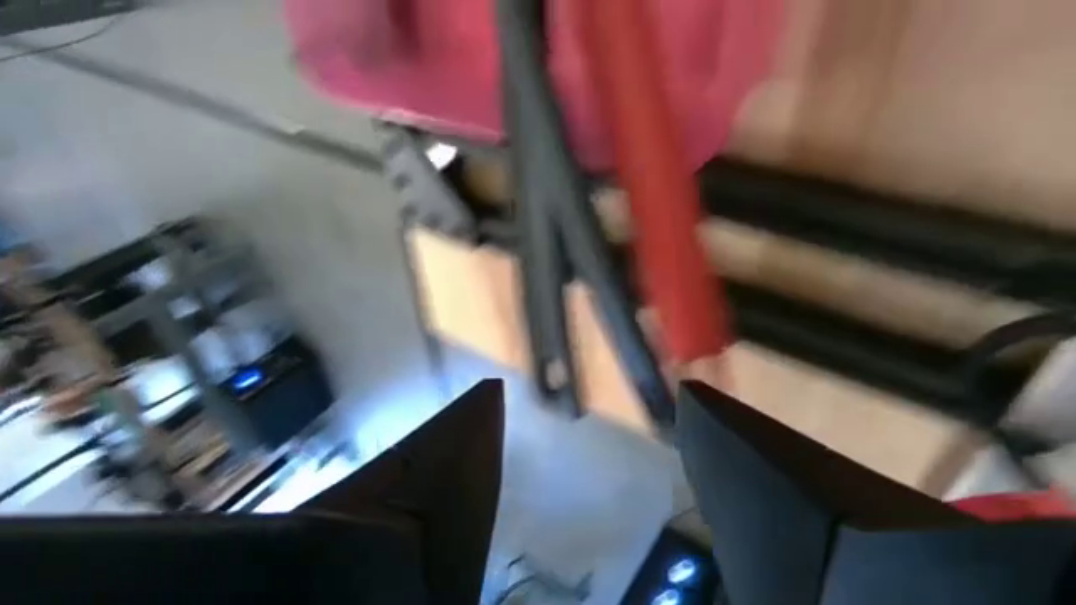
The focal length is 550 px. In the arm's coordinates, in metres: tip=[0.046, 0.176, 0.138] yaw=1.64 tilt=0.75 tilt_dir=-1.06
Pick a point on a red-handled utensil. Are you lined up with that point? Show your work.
Red-handled utensil: at (648, 200)
Going straight down, the gripper lands at: (811, 190)
Error right in the picture ≈ -0.024 m
Error up in the picture ≈ 0.015 m
Picture right, in the arm's axes = (cos(yaw), sin(yaw)) = (cos(1.64), sin(1.64)) = (-0.069, 0.998)
Picture up, in the arm's axes = (-sin(yaw), cos(yaw)) = (-0.998, -0.069)
Move = error right × picture right + error up × picture up = -0.024 × (-0.069, 0.998) + 0.015 × (-0.998, -0.069) = (-0.013, -0.025) m
New position = tip + move = (0.046, 0.176) + (-0.013, -0.025) = (0.033, 0.151) m
Length of the move = √((-0.013)² + (-0.025)²) = 0.028 m
Lined up (within 0.02 m)? 0.028 ≥ 0.02, so no
